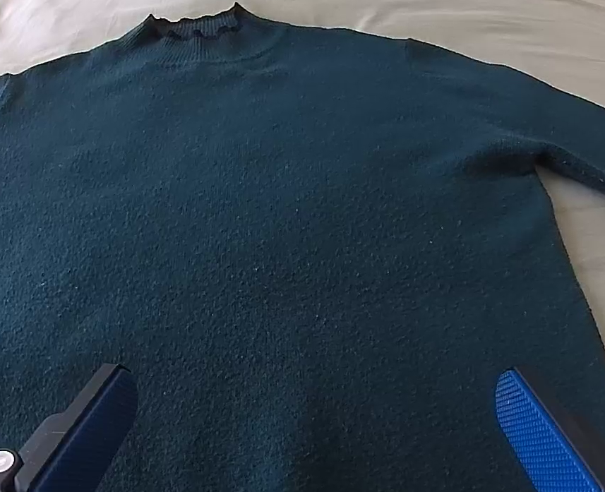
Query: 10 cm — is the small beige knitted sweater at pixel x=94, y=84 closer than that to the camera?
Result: Not in this picture
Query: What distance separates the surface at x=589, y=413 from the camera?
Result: 17.7 cm
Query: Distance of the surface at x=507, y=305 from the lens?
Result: 21.7 cm
